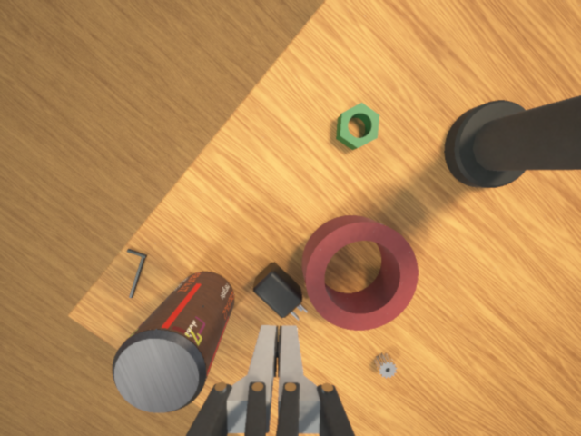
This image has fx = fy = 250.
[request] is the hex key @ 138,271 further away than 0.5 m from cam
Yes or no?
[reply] no
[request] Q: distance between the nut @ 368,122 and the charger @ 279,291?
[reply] around 0.197 m
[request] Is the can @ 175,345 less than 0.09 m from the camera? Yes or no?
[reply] no
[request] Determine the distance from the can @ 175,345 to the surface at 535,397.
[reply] around 0.459 m
